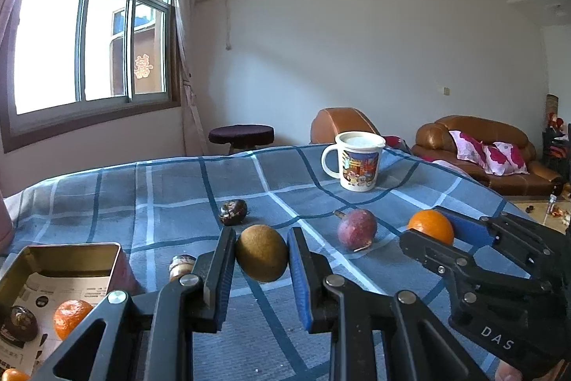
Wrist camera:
> Under the rule 'ignore the white printed mug unless it is the farther of it and the purple passion fruit at pixel column 356, row 235 from the lens', is the white printed mug ignored?
no
> Rotate this picture by 180°. Which side is the dark shrivelled fruit at pixel column 233, row 212 on relative to the white printed mug, left or right?
right
> Is it untrue that the dark shrivelled fruit at pixel column 233, row 212 is not left of the purple passion fruit at pixel column 356, row 235?
yes
> Would an on-camera flash light the white printed mug more strongly than the purple passion fruit at pixel column 356, row 235?
no
